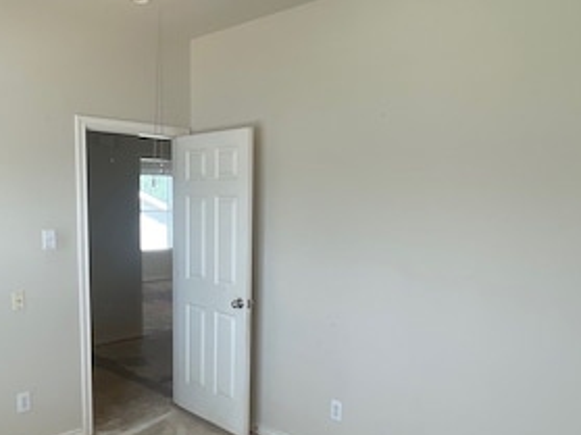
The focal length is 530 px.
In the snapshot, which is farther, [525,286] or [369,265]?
[369,265]

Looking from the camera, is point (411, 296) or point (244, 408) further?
point (244, 408)

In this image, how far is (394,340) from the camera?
283 centimetres

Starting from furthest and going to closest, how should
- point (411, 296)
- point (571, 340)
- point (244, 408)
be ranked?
point (244, 408), point (411, 296), point (571, 340)

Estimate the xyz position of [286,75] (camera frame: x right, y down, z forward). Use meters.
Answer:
(-0.06, -0.83, 3.28)

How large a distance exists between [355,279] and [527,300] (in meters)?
0.87

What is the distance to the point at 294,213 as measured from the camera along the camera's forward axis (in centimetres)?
325

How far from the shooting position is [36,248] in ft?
9.78

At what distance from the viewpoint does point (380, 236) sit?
2895 mm

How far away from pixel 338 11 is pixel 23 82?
70.8 inches

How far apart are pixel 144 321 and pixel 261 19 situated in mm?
4191

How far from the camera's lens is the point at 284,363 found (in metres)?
3.31

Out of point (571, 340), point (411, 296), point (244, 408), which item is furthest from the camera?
point (244, 408)

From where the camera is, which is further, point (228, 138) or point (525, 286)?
point (228, 138)

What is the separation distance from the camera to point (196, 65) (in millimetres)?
3829

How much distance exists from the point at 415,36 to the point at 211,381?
7.97 ft

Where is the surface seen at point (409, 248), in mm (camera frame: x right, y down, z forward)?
(576, 175, 2790)

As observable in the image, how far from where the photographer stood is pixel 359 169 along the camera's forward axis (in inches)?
117

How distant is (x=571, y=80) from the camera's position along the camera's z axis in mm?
2353

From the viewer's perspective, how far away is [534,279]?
243 cm

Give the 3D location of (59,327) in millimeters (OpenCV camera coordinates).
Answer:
(-1447, 691, 3084)

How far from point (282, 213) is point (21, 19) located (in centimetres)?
186

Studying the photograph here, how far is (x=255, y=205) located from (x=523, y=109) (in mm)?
1590
